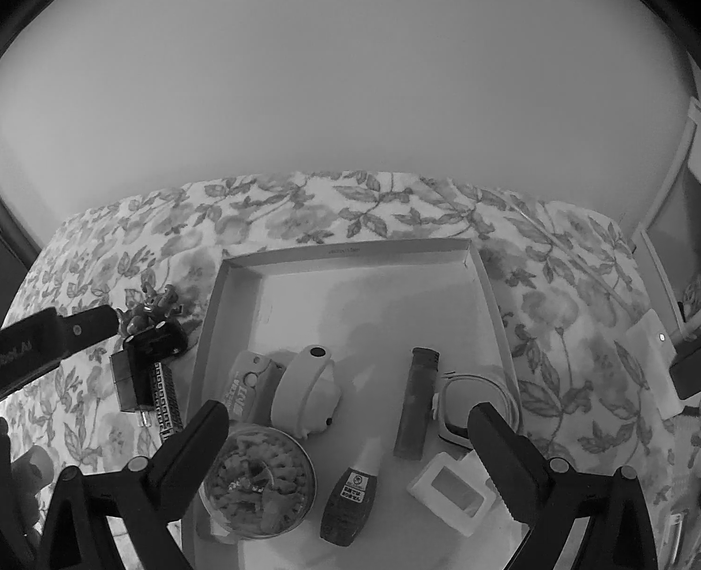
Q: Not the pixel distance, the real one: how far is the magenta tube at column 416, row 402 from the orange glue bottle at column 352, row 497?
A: The distance is about 0.075 meters.
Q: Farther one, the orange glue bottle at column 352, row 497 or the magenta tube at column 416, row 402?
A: The magenta tube, by depth.
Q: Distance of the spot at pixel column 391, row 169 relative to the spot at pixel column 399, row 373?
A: Just about 0.280 meters.
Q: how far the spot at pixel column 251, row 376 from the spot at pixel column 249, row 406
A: I get 0.023 meters.
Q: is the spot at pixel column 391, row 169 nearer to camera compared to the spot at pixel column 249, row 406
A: no
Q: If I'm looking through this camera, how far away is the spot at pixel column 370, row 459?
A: Maybe 0.167 meters.
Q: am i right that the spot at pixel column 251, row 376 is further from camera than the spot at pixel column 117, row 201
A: no
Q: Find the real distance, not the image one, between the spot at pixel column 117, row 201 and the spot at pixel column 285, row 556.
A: Roughly 0.675 meters.
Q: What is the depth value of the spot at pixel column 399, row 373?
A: Its depth is about 0.202 meters.
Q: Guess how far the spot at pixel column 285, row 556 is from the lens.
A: Depth: 0.125 meters.
